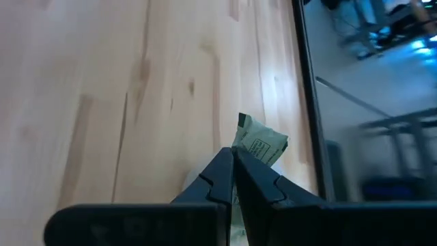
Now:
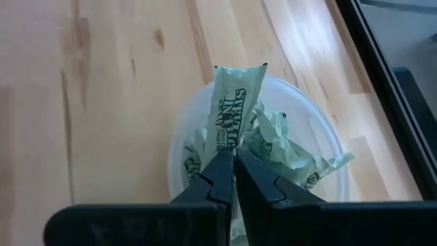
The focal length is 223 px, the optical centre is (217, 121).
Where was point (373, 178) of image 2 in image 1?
hidden
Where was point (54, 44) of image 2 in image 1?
[125, 72]
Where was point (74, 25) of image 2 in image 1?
[141, 62]
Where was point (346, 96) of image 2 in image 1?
[295, 162]
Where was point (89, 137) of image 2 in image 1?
[134, 145]
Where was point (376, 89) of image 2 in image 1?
[314, 162]
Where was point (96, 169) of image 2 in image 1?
[134, 169]
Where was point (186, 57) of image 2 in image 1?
[205, 107]
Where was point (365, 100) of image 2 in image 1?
[305, 168]
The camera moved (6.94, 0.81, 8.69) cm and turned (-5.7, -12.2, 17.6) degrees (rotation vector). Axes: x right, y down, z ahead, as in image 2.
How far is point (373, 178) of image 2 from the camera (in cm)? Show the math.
In image 1: hidden, so can't triangulate
Depth ≈ 25.0 cm
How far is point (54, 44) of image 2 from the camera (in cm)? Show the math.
In image 1: (125, 72)
Lens distortion: small
Corrected for the turn = (125, 72) rotated by (5.7, 12.2, -17.6) degrees = (162, 75)
Disparity in x = 162 − 54 = 108 px
Pixels from centre = 162 − 217 = -55 px
Depth = (focal length × move right − pixels from centre × move ahead) ÷ disparity = (223 × 6.94 − (-55) × 8.69) ÷ 108 = (1547.62 − (-477.95)) ÷ 108 = 2025.57 ÷ 108 = 18.8 cm
